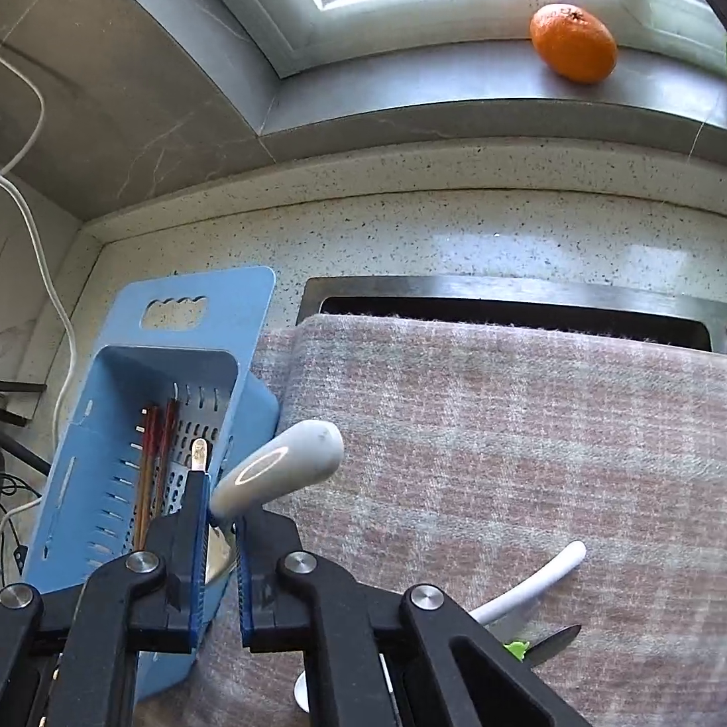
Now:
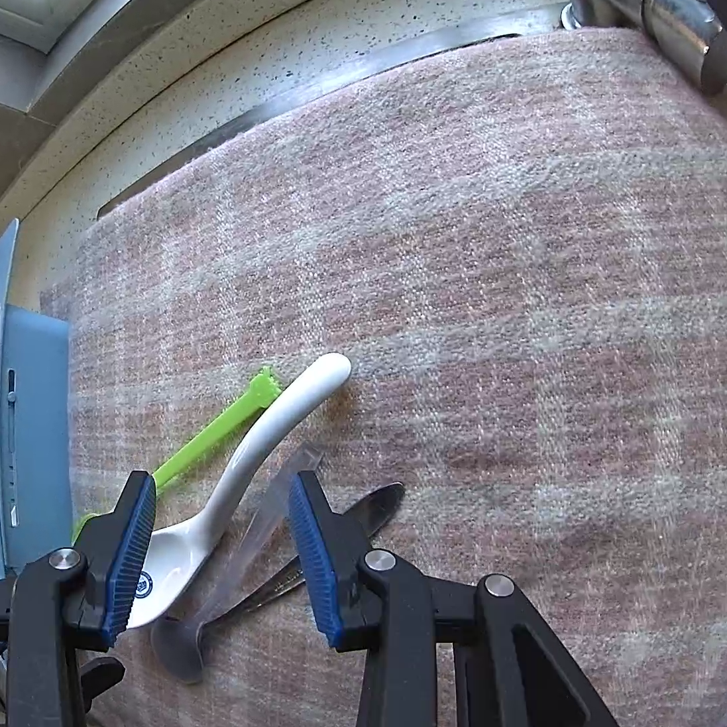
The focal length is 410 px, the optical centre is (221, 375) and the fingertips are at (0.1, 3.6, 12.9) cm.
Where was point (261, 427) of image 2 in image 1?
[533, 582]
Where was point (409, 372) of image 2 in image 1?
[609, 562]
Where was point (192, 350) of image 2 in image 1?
[464, 499]
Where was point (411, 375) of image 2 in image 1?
[609, 564]
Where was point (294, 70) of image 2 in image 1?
[552, 261]
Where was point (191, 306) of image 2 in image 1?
[472, 462]
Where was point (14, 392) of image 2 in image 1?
[226, 460]
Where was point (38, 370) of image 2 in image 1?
[251, 442]
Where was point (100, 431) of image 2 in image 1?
[321, 529]
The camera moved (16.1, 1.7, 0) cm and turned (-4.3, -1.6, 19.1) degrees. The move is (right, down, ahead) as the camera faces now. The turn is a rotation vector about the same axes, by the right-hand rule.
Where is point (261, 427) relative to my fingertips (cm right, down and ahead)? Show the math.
In image 1: (533, 582)
Lens distortion: too large to triangulate
Estimated depth ≈ 13.2 cm
Right of the camera = (x - centre x) * depth / focal length = (261 - 221) * 13.2 / 410 = 1.3 cm
Down from the camera = (y - centre y) * depth / focal length = (427 - 375) * 13.2 / 410 = 1.7 cm
Offset = (right, down, depth) - fingertips = (1.3, 1.7, 13.2) - (0.1, 3.6, 12.9) = (1.2, -1.9, 0.3) cm
Would the fingertips close on that exact spot? no
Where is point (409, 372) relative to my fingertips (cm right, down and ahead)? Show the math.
In image 1: (609, 562)
Lens distortion: too large to triangulate
Estimated depth ≈ 11.8 cm
Right of the camera ≈ 5.9 cm
Down from the camera ≈ -0.1 cm
Offset = (right, down, depth) - fingertips = (5.9, -0.1, 11.8) - (0.1, 3.6, 12.9) = (5.8, -3.7, -1.1) cm
Would the fingertips close on that exact spot? no
